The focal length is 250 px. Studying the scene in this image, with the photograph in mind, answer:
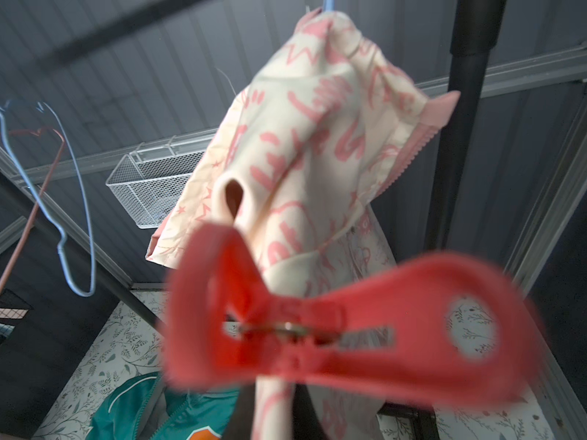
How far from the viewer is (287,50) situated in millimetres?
142

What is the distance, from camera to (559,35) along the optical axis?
1.114 ft

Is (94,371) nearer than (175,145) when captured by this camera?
No

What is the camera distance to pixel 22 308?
0.528 metres

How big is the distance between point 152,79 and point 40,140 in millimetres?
381

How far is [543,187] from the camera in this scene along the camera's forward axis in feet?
1.551

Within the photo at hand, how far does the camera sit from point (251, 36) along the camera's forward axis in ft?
1.208

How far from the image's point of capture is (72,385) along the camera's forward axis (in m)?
0.662

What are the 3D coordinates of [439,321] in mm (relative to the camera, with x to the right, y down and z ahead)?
(35, 23, 63)

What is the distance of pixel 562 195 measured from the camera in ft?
1.469

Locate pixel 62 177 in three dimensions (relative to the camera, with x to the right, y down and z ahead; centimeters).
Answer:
(-58.4, -10.1, 58.3)

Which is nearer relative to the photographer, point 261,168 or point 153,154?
point 261,168

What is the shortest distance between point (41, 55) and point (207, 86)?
320 millimetres

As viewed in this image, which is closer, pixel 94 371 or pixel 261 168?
pixel 261 168

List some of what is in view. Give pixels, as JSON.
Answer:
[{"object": "red clothespin", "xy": [355, 324]}]

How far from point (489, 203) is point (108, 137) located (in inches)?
31.68

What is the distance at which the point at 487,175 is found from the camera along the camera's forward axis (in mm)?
472

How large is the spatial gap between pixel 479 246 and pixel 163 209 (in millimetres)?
681
